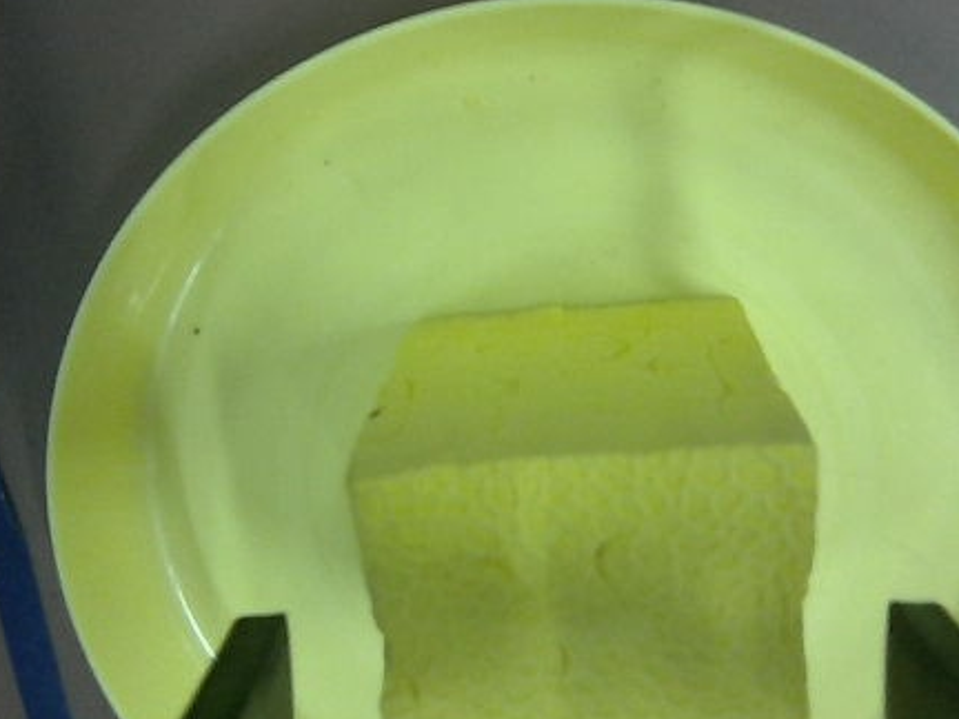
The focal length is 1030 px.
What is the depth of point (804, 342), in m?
0.19
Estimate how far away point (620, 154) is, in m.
0.18
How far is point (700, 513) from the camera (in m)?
0.14
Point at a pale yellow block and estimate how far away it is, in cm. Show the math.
Location: (591, 620)
Endpoints: (360, 547), (813, 547)
Span in the image = 813 − 360 = 453 px
True span ≈ 6.2 cm
Distance from the camera = focal length × true span / span in the image = 1030 × 6.2 / 453 = 14.1 cm
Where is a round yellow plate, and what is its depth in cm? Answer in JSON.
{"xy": [569, 152], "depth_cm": 18.1}
